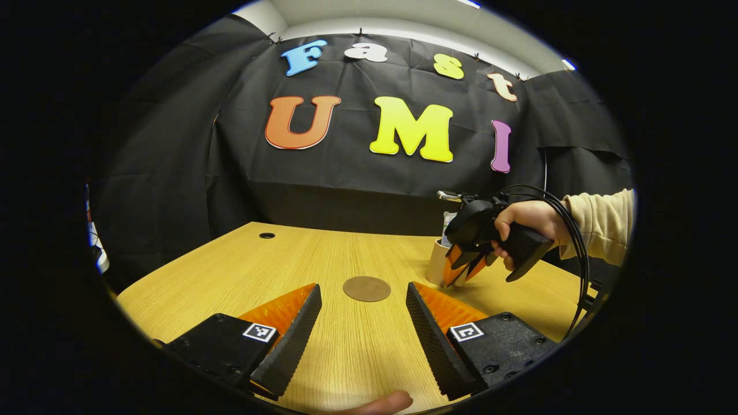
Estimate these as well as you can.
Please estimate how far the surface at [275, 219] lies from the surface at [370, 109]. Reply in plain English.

A straight line from the surface at [275, 219] to the surface at [370, 109] would be 0.611 m long.

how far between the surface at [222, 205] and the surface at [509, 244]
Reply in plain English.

Measured point to point, the surface at [222, 205] and the surface at [509, 244] are 0.836 m apart.

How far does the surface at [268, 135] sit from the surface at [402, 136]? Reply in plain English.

As the crow flies, the surface at [402, 136] to the surface at [268, 135] is 0.513 m.

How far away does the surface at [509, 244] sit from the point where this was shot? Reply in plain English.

From where the picture was taken, the surface at [509, 244] is about 0.202 m away.

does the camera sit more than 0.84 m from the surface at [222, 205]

nope

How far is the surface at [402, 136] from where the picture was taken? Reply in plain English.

From the viewpoint of this photo, the surface at [402, 136] is 0.643 m away.

